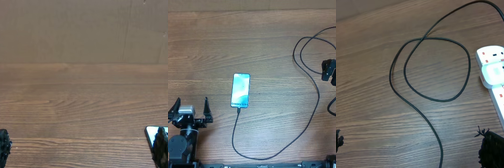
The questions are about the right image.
What is the current distance between the fingertips and the white adapter block near x=498, y=73?
a: 0.111m b: 0.176m c: 0.448m d: 0.281m
=> d: 0.281m
